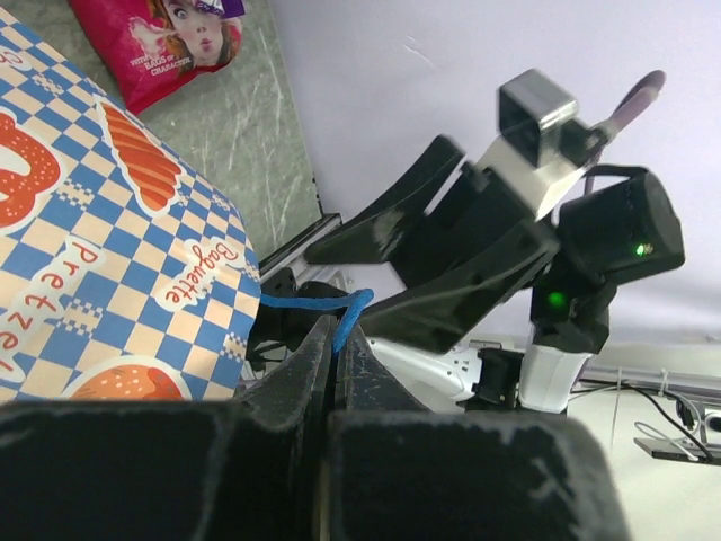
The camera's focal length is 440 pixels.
Question: Depth of point [523, 27] from the viewer (cm)? Round it.
Answer: about 59 cm

Question: Can you tell how far point [340, 178] is from the camera (cm)? Round it.
Answer: about 81 cm

Question: how far point [678, 274] from point [61, 338]
I need it in cm. Round it.
Answer: about 81 cm

